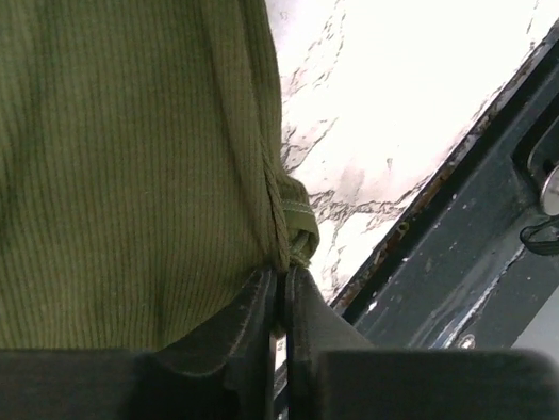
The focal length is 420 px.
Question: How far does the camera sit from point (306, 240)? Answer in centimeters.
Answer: 14.6 cm

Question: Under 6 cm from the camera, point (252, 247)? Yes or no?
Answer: no

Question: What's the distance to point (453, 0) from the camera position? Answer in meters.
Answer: 0.154 m

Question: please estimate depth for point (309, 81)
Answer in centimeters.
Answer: 14.1 cm

